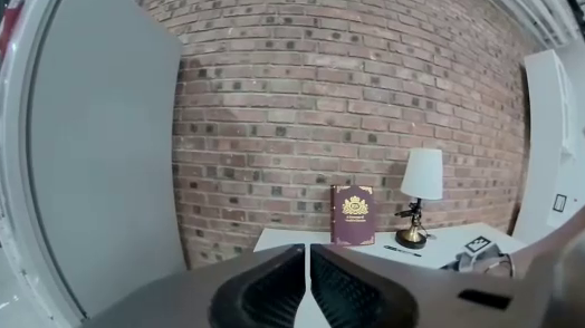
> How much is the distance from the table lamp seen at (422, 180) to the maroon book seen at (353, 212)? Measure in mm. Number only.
272
